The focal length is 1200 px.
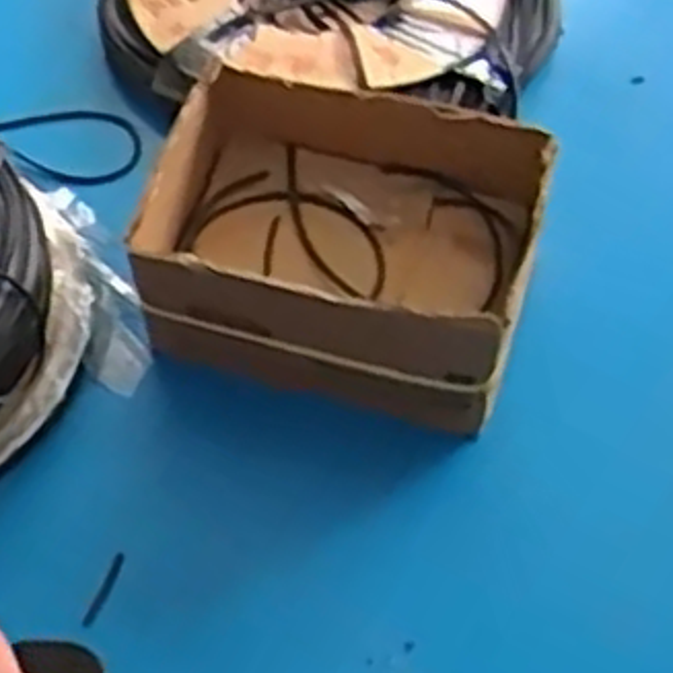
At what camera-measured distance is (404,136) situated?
1.27 m

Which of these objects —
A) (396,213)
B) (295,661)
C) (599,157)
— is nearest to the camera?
(295,661)

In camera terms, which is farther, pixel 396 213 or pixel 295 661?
pixel 396 213

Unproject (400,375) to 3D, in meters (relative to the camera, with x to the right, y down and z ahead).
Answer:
(0.062, 0.038, 1.162)

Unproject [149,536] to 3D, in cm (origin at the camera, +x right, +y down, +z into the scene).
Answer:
(-18.2, 19.5, 118.2)

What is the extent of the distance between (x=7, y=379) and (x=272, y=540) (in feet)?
0.98

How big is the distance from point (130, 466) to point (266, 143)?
38.0 cm

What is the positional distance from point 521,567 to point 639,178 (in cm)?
54.9

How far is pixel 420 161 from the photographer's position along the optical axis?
1.28 m

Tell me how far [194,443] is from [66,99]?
2.204 ft

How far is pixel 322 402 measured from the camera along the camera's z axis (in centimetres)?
131.5

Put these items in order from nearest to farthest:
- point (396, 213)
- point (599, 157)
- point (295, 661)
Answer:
point (295, 661) → point (396, 213) → point (599, 157)

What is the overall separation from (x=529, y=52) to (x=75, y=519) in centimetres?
78.1

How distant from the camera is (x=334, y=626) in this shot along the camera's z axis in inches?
44.70

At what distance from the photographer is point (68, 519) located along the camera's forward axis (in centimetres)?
117.8

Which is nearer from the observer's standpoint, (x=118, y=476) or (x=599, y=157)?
(x=118, y=476)

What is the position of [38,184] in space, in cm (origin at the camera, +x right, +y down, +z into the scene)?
(-33.8, -17.3, 138.1)

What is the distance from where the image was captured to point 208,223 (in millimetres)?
1293

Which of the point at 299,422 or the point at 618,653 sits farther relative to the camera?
the point at 299,422

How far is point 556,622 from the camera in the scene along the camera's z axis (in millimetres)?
1166

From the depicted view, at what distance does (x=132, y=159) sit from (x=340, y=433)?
432mm

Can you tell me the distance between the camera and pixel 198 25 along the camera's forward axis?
1475 mm

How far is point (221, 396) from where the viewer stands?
129.3 centimetres
